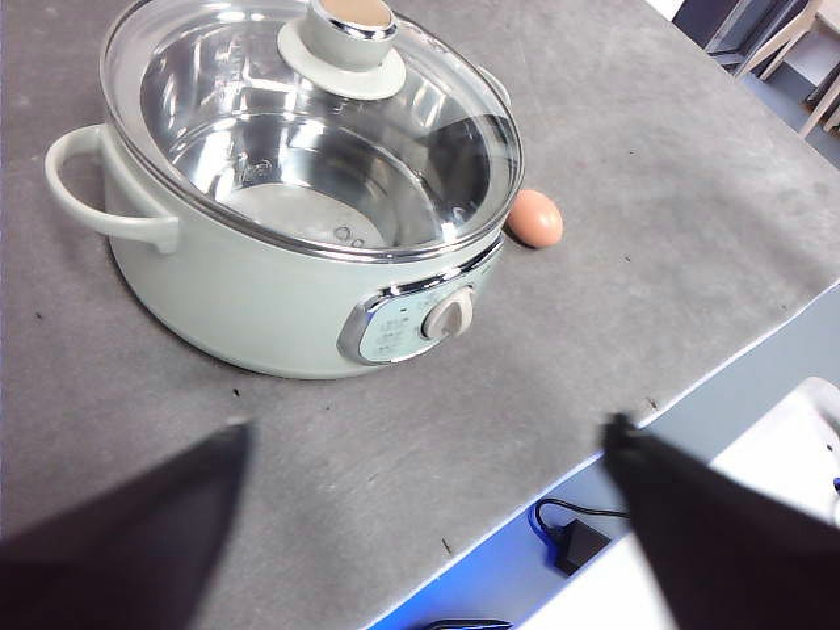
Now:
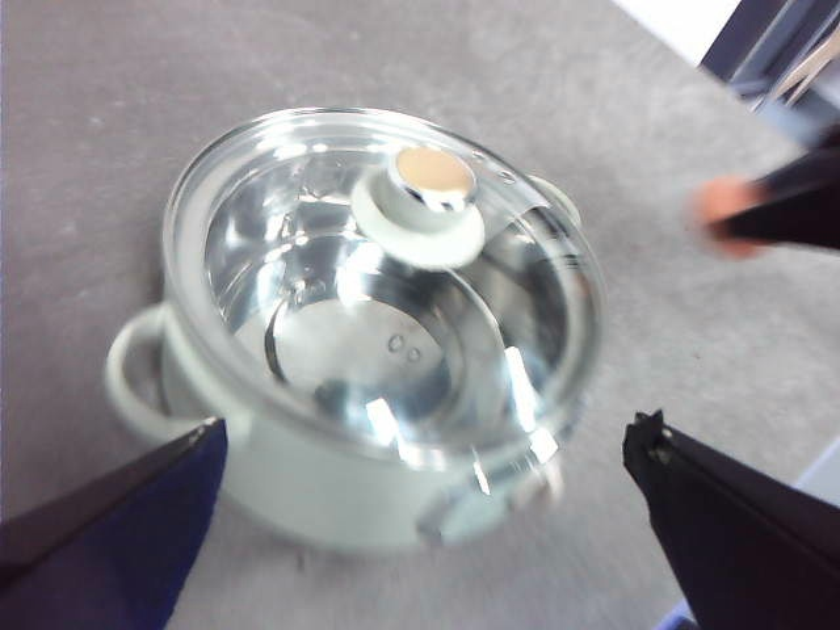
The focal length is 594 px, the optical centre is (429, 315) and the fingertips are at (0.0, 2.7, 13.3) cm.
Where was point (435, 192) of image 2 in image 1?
[356, 24]
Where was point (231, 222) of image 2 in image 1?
[173, 82]
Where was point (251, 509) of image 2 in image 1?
[187, 336]
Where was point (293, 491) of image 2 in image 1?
[222, 303]
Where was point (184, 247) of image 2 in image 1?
[120, 79]
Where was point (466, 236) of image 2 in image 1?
[388, 75]
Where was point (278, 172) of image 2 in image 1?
[217, 39]
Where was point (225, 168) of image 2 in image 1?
[162, 25]
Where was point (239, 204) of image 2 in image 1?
[179, 65]
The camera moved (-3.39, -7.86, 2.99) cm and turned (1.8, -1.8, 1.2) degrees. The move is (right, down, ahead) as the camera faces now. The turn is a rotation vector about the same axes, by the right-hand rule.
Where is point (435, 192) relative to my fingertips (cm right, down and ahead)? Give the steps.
Same point in image 1: (356, 24)
Lens distortion: small
With the camera's turn undone = (356, 24) rotated by (-1.8, 1.8, -1.2) degrees = (370, 49)
Disparity in y = 49 − 192 = -143 px
Pixels from centre = 49 − 315 = -266 px
Depth = (focal length × move down − pixels from centre × move ahead) ÷ disparity = (594 × (-7.86) − (-266) × 2.99) ÷ (-143) = (-4668.84 − (-795.34)) ÷ (-143) = -3873.5 ÷ (-143) = 27.1 cm
Right of the camera = (x − centre x) × depth ÷ focal length = (435 − 429) × 27.1 ÷ 594 = 0.3 cm
Down from the camera = (y − centre y) × depth ÷ focal length = (192 − 315) × 27.1 ÷ 594 = -5.6 cm
From the fingertips = (right, down, depth) − fingertips = (0.3, -5.6, 27.1) − (0.0, 2.7, 13.3) = (0.3, -8.3, 13.8) cm
Would the fingertips close on that exact spot? no
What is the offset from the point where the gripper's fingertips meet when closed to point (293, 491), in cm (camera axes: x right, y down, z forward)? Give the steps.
Same point in image 1: (222, 303)
Lens distortion: small
With the camera's turn undone = (222, 303) rotated by (-1.8, 1.8, -1.2) degrees = (243, 326)
Disparity in y = 326 − 491 = -165 px
Pixels from centre = 326 − 315 = 11 px
Depth = (focal length × move down − pixels from centre × move ahead) ÷ disparity = (594 × (-7.86) − 11 × 2.99) ÷ (-165) = (-4668.84 − 32.89) ÷ (-165) = -4701.73 ÷ (-165) = 28.5 cm
Right of the camera = (x − centre x) × depth ÷ focal length = (293 − 429) × 28.5 ÷ 594 = -6.5 cm
Down from the camera = (y − centre y) × depth ÷ focal length = (491 − 315) × 28.5 ÷ 594 = 8.4 cm
From the fingertips = (right, down, depth) − fingertips = (-6.5, 8.4, 28.5) − (0.0, 2.7, 13.3) = (-6.5, 5.7, 15.2) cm
Would the fingertips close on that exact spot? no
